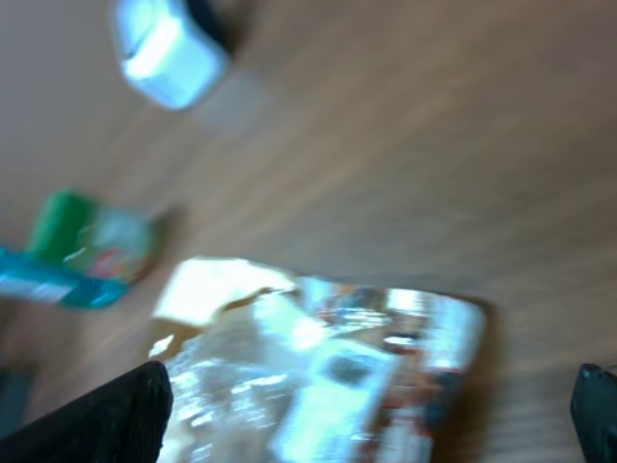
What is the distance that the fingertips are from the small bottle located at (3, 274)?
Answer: 41.8 centimetres
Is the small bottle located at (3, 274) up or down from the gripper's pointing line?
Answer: down
